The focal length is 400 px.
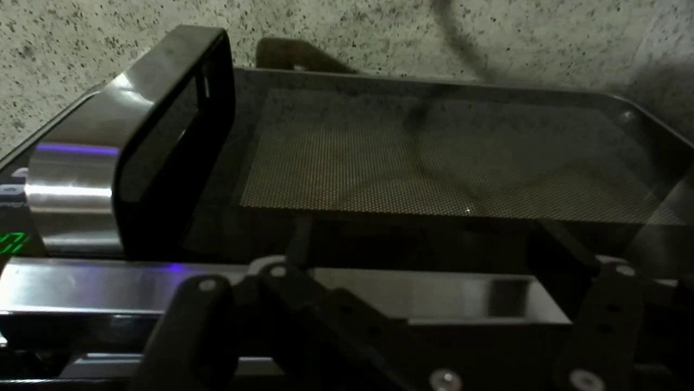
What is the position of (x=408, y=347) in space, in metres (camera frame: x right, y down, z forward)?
(0.011, 0.029, 0.077)

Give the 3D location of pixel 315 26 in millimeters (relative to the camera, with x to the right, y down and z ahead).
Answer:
(-31, -150, 353)

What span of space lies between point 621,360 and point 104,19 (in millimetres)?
421

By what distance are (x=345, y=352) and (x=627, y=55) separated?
417mm

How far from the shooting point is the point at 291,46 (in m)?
0.363

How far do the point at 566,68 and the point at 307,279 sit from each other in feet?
1.215

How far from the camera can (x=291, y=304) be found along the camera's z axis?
10.0 centimetres

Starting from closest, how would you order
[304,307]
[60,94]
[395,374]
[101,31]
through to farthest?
1. [395,374]
2. [304,307]
3. [101,31]
4. [60,94]

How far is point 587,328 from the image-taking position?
8.6 cm

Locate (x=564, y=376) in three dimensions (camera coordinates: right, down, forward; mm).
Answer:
(38, 32, 71)

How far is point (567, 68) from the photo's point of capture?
376 millimetres

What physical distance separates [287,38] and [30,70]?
0.804 ft

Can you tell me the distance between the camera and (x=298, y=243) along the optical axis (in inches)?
5.36

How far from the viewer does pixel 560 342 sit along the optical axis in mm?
87

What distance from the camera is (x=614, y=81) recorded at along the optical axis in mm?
384

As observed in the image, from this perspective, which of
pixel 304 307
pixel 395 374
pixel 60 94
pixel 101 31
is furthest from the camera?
pixel 60 94

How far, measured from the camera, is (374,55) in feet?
1.210

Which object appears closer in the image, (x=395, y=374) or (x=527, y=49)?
(x=395, y=374)

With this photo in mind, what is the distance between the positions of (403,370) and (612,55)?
411 millimetres

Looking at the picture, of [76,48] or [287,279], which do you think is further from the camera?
[76,48]

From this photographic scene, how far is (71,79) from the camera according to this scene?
0.379 meters

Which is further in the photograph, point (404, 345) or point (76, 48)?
point (76, 48)

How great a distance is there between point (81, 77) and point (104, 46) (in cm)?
4.4
